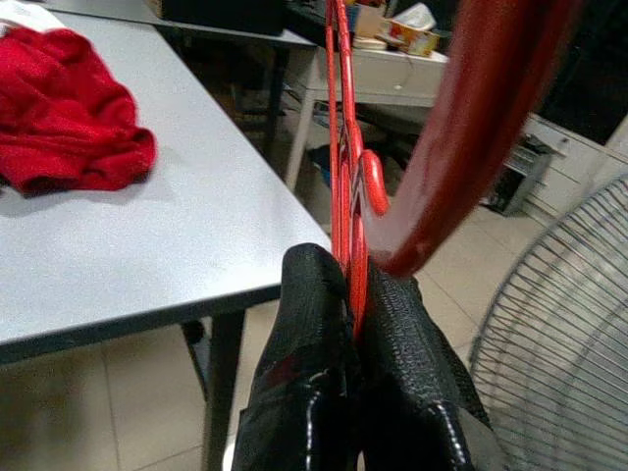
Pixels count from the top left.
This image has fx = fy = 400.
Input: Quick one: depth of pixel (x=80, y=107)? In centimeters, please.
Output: 32.1cm from the camera.
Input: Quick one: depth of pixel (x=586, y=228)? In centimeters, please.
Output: 29.5cm from the camera.
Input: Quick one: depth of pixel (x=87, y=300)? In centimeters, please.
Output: 22.4cm from the camera.
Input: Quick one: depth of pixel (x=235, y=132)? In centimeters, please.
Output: 45.8cm from the camera.
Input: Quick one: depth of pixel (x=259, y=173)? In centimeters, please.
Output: 39.0cm from the camera.
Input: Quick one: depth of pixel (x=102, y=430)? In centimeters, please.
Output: 86.9cm from the camera.
